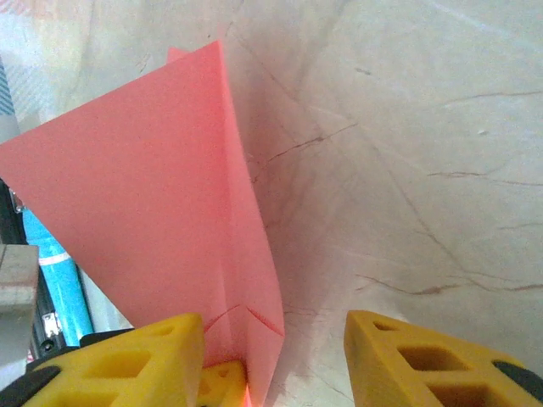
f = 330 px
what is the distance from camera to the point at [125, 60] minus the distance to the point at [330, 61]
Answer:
0.099 m.
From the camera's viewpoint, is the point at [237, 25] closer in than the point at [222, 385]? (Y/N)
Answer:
Y.
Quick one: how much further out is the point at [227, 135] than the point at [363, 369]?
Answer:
0.046 m.
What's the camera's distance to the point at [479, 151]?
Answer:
0.073 m.
